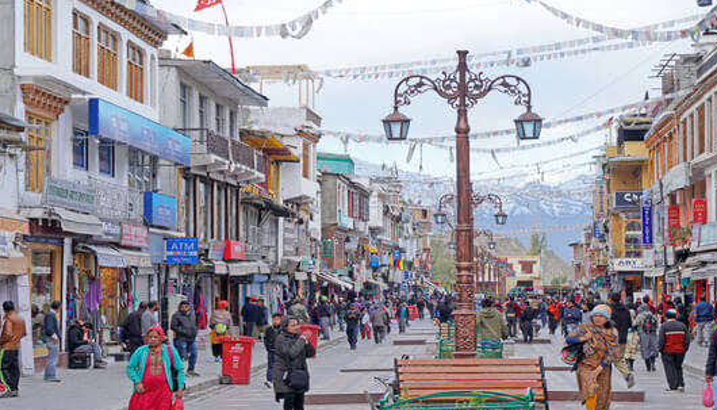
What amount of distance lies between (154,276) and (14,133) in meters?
12.9

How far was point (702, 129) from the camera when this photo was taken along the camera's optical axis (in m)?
49.9

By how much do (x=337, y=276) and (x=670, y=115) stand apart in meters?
27.4

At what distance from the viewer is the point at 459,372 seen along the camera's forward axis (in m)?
14.8

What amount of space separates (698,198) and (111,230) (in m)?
26.3

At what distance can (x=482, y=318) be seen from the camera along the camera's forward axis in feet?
84.5

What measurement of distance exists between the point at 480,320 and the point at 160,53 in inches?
873

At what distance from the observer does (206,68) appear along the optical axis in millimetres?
43466

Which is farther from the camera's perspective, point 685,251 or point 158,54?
point 685,251

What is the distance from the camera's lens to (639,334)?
1166 inches

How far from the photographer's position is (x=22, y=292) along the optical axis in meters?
28.3

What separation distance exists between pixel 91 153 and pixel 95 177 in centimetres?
62

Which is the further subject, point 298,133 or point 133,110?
point 298,133

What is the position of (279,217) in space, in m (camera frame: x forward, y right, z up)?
(60.68, -3.56, -0.55)

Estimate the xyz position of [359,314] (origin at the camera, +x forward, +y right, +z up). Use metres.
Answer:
(43.12, 0.02, -3.50)

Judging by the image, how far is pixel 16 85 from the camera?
29.0m

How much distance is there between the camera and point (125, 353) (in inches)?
1282

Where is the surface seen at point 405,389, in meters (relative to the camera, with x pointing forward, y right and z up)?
(14.27, 0.49, -1.95)

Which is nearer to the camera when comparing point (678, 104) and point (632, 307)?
point (632, 307)

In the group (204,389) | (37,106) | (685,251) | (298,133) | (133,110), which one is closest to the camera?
(204,389)

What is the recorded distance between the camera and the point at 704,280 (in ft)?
165

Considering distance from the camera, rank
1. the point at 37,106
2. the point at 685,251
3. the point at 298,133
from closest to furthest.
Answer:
the point at 37,106 → the point at 685,251 → the point at 298,133

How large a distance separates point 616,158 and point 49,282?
47675 mm
